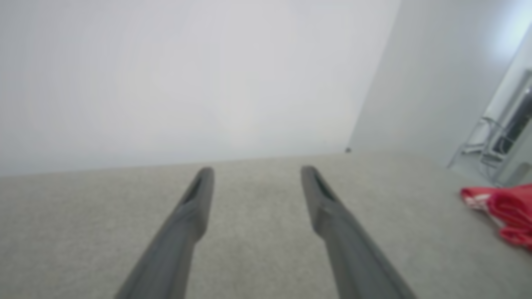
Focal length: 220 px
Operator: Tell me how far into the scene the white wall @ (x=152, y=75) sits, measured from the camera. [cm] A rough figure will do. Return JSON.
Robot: {"result_cm": 40}
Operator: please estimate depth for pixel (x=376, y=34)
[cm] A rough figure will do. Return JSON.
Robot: {"result_cm": 58}
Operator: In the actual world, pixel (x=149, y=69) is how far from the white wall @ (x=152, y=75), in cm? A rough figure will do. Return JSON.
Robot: {"result_cm": 1}
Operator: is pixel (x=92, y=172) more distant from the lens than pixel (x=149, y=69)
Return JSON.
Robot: {"result": false}
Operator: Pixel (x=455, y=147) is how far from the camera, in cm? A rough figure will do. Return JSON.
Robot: {"result_cm": 118}
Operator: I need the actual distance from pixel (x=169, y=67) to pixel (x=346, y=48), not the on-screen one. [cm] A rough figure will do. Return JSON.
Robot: {"result_cm": 43}
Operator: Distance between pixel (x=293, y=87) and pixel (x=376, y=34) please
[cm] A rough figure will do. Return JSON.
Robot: {"result_cm": 28}
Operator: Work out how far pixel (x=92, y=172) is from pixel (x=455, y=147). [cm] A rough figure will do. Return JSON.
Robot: {"result_cm": 153}
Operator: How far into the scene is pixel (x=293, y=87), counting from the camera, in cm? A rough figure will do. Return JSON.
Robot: {"result_cm": 55}
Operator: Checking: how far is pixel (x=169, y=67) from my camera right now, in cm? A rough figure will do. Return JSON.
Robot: {"result_cm": 40}
